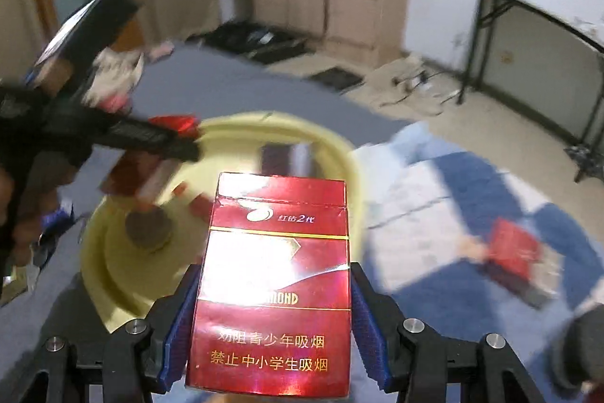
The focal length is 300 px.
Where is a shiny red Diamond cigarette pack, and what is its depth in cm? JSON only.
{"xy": [273, 305], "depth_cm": 10.0}
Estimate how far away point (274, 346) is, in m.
0.092
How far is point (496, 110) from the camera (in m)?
1.241
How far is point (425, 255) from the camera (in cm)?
23.4
